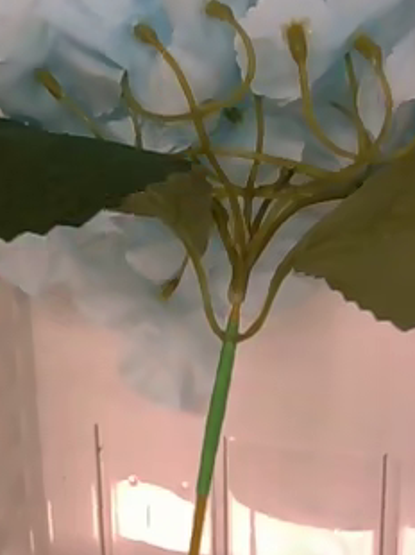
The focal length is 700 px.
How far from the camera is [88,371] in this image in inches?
10.72

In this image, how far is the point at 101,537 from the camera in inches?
11.14

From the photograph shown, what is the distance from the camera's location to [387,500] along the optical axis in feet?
0.825

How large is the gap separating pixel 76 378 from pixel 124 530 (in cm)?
6.5

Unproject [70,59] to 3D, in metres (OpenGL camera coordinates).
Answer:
(-0.036, 0.058, -0.184)

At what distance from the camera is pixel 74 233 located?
0.242 meters

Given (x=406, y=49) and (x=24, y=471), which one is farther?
(x=24, y=471)

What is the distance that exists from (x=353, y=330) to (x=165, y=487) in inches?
3.77

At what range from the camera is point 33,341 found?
27.4 centimetres

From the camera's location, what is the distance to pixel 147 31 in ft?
0.561

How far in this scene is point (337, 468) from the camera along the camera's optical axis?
0.254 m

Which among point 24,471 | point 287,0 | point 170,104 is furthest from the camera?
point 24,471

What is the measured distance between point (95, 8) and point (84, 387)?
0.151 metres

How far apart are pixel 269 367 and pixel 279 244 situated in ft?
0.154

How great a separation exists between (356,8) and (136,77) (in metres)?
0.055

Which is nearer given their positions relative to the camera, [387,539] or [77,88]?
[77,88]

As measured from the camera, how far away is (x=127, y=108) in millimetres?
187

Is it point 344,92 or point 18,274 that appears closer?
point 344,92

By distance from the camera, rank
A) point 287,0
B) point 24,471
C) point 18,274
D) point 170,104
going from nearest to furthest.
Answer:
point 287,0 < point 170,104 < point 18,274 < point 24,471

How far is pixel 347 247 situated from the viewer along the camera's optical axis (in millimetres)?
193

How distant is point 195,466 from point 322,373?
0.062 m

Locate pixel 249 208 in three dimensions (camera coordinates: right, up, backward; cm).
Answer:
(1.1, 1.9, -19.6)

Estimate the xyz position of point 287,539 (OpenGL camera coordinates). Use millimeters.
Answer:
(29, -97, -264)
